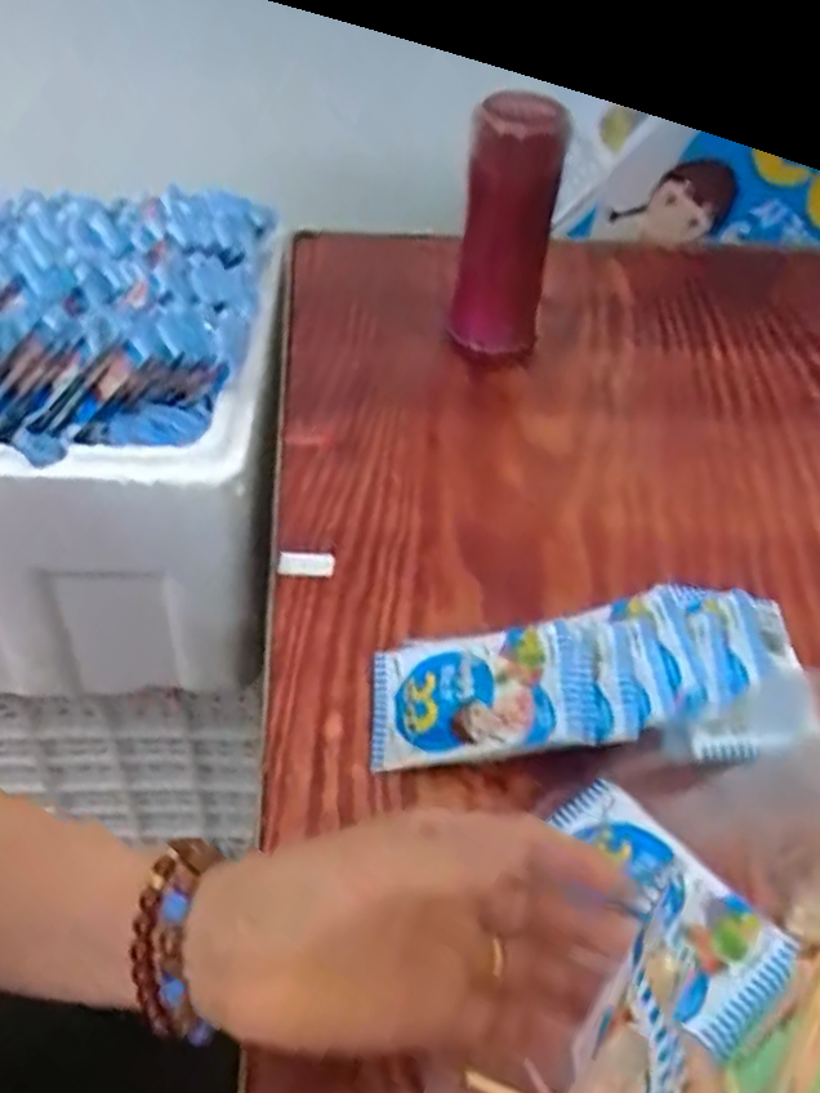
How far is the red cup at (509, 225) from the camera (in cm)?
63.1
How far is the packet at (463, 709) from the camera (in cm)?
43.1
